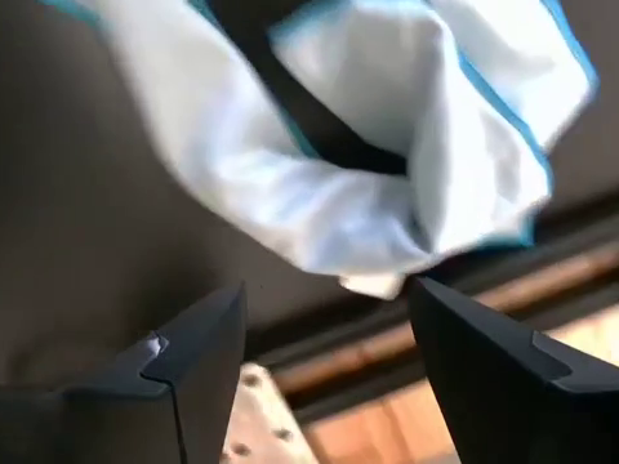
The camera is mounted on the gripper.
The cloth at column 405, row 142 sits 20.8 cm from the camera.
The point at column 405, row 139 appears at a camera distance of 20.6 cm.
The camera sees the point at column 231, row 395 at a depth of 8.9 cm.
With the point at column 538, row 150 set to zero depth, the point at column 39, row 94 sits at -2.8 cm.
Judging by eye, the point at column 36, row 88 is 18.4 cm from the camera.
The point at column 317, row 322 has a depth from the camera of 26.4 cm.
